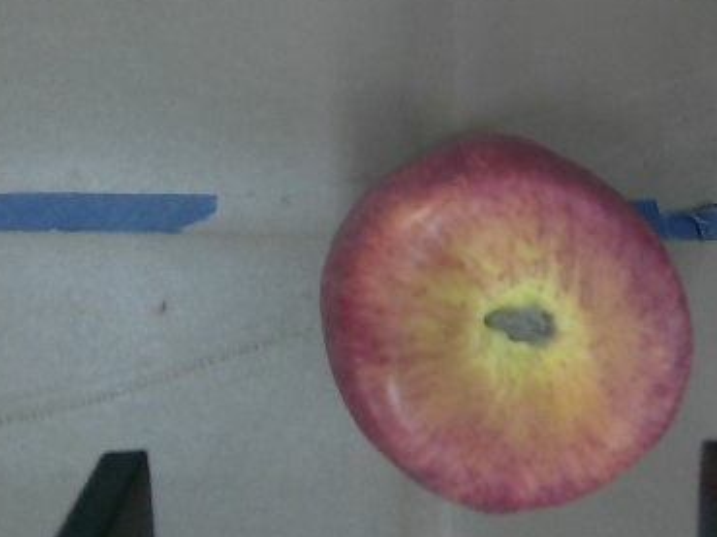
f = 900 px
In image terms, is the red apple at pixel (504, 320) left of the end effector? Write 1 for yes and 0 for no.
0
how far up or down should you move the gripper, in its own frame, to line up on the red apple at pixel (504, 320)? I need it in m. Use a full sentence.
To bring the jaws onto the red apple at pixel (504, 320) vertically in the wrist view, the gripper should travel 0.023 m up.
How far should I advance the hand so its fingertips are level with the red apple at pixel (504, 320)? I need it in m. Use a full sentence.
Along where the gripper points, the separation between its tips and the red apple at pixel (504, 320) is 0.010 m.
